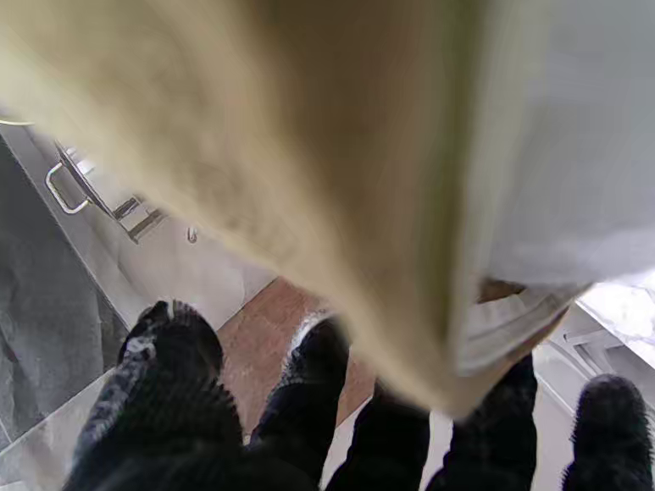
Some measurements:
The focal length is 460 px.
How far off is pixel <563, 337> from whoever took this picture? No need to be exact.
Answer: 43 centimetres
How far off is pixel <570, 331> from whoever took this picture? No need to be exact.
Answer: 42 centimetres
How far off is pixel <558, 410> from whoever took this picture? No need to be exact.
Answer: 41 centimetres
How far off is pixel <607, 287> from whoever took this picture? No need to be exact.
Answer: 31 centimetres
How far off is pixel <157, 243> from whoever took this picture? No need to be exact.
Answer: 55 centimetres
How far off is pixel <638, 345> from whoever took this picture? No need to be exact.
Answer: 35 centimetres
